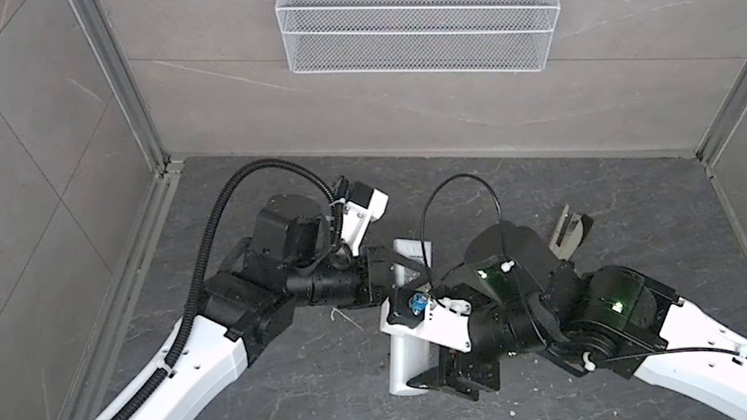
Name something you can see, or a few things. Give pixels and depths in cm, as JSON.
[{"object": "small white bent wire", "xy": [332, 315], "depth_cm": 98.8}]
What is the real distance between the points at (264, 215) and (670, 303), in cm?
37.4
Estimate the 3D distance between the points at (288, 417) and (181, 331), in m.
0.43
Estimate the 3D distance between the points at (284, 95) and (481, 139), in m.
0.42
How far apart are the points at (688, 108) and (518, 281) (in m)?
0.87
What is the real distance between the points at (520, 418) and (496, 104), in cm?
60.1
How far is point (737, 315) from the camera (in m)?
0.99
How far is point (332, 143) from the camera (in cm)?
125.2
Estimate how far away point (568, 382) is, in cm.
91.8
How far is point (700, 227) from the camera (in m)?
1.12
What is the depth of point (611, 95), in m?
1.15
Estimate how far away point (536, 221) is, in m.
1.12
